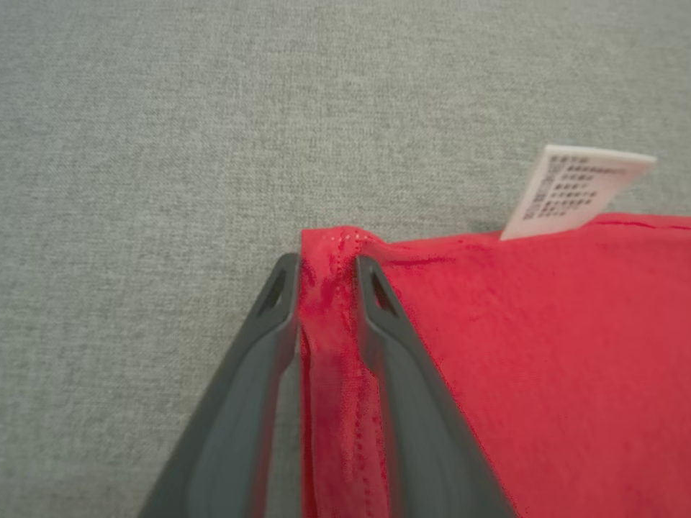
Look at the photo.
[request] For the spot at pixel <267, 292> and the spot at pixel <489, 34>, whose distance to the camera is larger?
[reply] spot at pixel <489, 34>
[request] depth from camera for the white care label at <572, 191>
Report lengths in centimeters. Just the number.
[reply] 9.5
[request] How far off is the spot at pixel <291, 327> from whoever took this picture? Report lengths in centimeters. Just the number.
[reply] 7.8
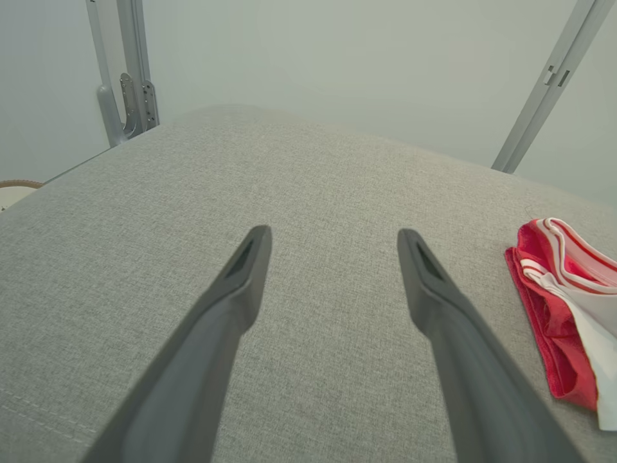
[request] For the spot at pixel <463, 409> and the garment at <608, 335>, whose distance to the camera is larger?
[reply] garment at <608, 335>
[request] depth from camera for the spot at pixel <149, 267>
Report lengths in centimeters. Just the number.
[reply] 23.4
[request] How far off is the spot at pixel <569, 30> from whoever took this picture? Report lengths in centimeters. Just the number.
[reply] 55.3
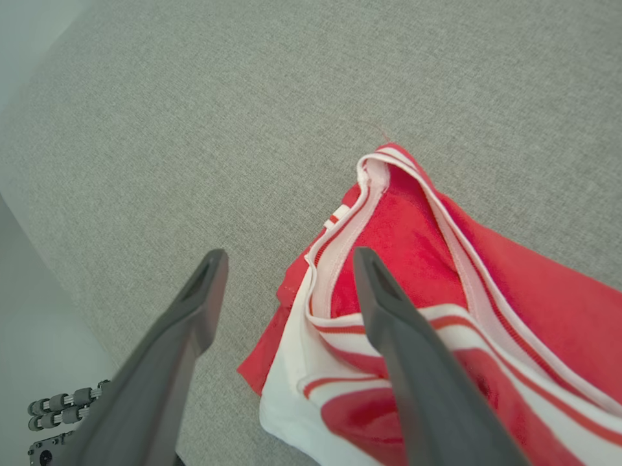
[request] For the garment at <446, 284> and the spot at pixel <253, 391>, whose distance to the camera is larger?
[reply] spot at pixel <253, 391>
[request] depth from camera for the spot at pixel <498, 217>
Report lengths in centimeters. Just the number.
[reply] 18.0
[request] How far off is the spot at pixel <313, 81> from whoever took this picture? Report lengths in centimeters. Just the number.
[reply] 22.7
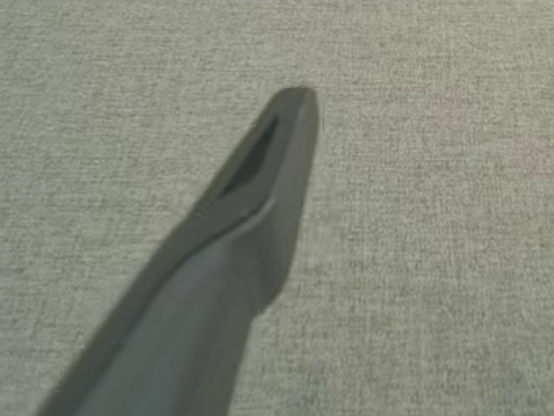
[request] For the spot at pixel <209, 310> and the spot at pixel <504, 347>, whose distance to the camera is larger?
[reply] spot at pixel <504, 347>
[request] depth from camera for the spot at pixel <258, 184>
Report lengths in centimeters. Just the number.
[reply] 8.7
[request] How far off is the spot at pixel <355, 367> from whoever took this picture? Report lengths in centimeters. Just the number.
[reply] 16.3
